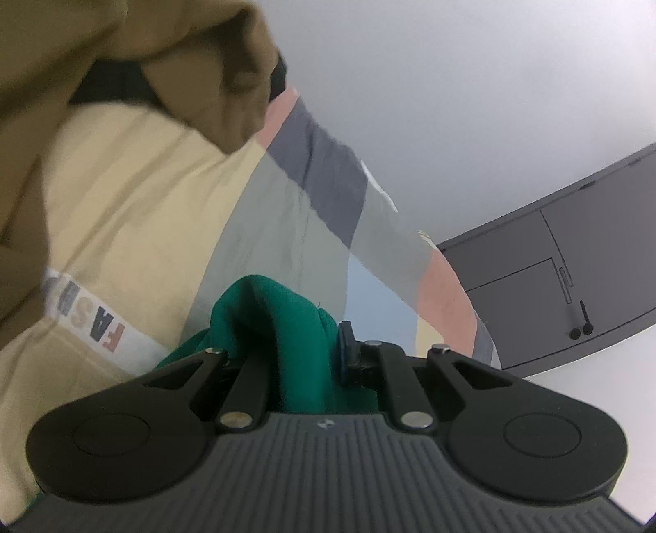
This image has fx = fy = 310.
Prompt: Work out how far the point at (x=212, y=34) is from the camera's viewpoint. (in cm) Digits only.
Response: 18.5

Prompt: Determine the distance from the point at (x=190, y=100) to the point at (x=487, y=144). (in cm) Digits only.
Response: 133.7

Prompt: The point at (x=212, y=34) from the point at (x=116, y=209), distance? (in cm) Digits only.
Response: 16.5

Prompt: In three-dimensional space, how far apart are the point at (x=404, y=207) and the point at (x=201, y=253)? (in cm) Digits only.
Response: 144.5

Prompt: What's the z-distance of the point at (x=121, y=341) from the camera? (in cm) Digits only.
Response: 15.8

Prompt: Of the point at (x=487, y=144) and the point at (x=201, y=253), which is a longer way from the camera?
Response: point at (x=487, y=144)

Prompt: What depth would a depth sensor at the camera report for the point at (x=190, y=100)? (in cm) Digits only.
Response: 22.2

